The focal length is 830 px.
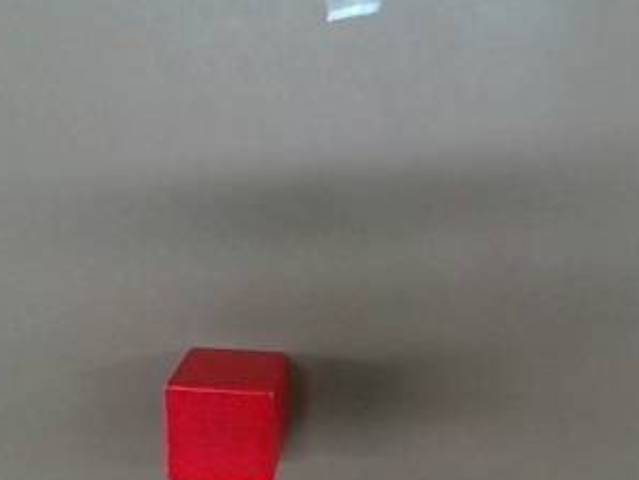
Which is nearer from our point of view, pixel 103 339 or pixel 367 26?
pixel 367 26

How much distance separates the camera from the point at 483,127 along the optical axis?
0.379m

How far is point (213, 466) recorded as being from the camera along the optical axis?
0.369m

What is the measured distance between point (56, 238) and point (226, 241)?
0.082 metres

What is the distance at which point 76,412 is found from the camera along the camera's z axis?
42.0cm

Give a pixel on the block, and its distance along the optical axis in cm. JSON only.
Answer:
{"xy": [226, 418], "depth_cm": 36.4}

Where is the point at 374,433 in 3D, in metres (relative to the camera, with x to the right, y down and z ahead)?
(0.027, 0.098, 0.413)

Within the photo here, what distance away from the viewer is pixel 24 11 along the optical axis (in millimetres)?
381

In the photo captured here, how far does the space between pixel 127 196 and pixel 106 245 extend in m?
0.027

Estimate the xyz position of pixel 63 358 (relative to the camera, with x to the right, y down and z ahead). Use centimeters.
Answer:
(-12.9, 6.0, 41.5)

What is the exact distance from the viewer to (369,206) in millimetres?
390

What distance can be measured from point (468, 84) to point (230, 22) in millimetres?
109

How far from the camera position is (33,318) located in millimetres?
411

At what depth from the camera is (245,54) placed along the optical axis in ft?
1.243

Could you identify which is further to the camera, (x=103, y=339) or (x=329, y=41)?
(x=103, y=339)

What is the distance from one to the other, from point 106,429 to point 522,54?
27.2 centimetres

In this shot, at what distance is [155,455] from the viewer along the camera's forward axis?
0.422 metres
